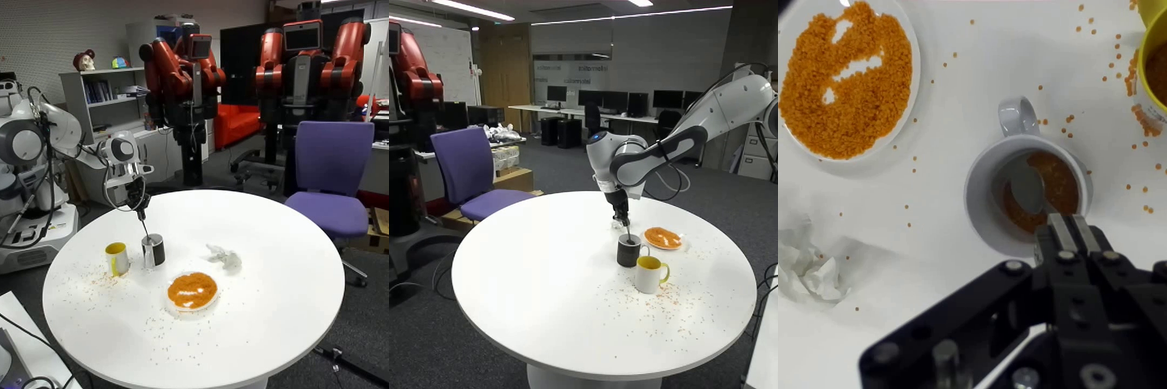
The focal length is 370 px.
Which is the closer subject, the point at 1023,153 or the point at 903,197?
the point at 1023,153

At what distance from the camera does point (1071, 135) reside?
33.6 centimetres

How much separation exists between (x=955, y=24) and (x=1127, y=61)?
0.171 m

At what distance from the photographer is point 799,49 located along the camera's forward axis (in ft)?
1.410

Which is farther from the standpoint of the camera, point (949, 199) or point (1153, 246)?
point (949, 199)

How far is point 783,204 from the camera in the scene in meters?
0.463

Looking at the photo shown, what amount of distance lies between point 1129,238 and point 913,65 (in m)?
0.267

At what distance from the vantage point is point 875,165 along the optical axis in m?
0.413

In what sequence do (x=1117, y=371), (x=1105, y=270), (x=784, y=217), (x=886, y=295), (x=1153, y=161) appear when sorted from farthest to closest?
1. (x=784, y=217)
2. (x=886, y=295)
3. (x=1153, y=161)
4. (x=1105, y=270)
5. (x=1117, y=371)

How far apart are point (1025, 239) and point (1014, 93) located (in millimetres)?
144

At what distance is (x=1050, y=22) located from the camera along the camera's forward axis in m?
0.338

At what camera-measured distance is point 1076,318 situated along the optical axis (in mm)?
86

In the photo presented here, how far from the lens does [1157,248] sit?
31.5cm

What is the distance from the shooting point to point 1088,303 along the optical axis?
9.2 cm

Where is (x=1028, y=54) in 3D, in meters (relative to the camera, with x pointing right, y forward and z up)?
(0.054, 0.347, 0.133)

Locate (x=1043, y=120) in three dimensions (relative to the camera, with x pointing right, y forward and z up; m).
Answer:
(0.067, 0.345, 0.070)

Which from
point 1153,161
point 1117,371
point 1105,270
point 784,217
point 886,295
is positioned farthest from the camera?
point 784,217

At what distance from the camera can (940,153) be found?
15.14 inches

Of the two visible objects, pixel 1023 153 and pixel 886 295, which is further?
pixel 886 295

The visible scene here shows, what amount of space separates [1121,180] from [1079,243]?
0.210m

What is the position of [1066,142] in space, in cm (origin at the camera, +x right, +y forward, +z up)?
(8.8, 33.8, 4.8)

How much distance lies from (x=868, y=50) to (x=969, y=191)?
0.739ft

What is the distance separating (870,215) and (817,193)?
0.076 metres
